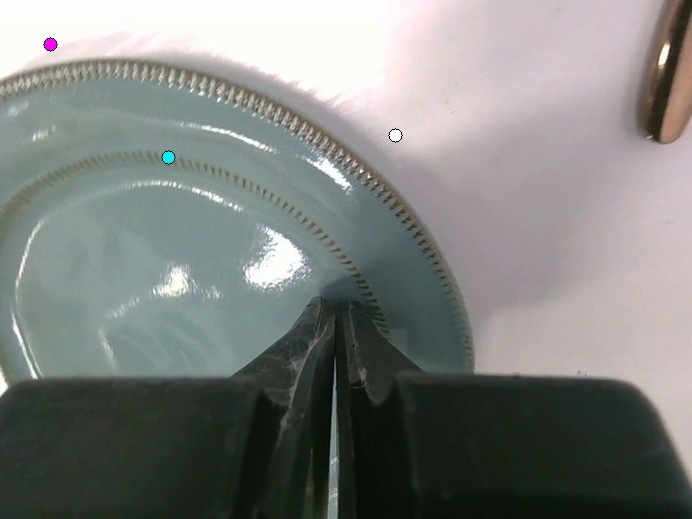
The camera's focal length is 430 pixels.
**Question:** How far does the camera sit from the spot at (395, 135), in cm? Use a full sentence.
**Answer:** The range from the camera to the spot at (395, 135) is 13.6 cm.

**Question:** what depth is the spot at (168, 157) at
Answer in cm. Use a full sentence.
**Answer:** The spot at (168, 157) appears at a camera distance of 13.7 cm.

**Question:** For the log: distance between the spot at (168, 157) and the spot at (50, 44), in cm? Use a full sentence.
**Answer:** The spot at (50, 44) lies at a distance from the spot at (168, 157) of about 4.9 cm.

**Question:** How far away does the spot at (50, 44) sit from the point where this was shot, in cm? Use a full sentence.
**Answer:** From the lens, the spot at (50, 44) is about 13.2 cm away.

